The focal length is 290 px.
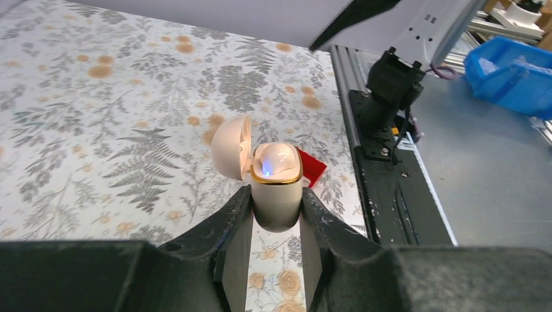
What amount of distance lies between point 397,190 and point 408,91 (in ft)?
0.54

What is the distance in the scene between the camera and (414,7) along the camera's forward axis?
2.378ft

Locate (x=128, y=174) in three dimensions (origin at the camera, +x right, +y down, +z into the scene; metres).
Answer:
(-0.205, 0.025, 0.408)

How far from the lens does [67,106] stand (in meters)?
0.47

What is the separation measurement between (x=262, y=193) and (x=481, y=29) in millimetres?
1339

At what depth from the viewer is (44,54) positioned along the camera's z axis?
0.54m

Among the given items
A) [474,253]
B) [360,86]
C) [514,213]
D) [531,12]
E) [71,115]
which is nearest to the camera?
[474,253]

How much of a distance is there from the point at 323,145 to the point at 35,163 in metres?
0.43

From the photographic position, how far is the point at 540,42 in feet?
3.72

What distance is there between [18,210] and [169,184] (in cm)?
17.0

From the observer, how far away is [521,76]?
67.1 centimetres

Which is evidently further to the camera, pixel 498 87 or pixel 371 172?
pixel 498 87

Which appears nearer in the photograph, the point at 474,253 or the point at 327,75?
the point at 474,253

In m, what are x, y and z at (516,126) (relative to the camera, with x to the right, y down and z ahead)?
(0.584, -0.071, 0.695)

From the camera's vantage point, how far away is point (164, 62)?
1.960ft

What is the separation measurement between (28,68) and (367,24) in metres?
0.74

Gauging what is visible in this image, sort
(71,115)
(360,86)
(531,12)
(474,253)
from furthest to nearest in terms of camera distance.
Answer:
(531,12)
(360,86)
(71,115)
(474,253)

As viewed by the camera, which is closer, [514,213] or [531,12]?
[514,213]

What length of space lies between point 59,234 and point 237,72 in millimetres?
427

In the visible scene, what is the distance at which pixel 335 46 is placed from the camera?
791 millimetres

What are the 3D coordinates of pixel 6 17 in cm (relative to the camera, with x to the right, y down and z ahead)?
(-54.2, -27.9, 59.4)

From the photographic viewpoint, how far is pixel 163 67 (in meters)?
0.58

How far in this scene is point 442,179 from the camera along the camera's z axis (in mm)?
520
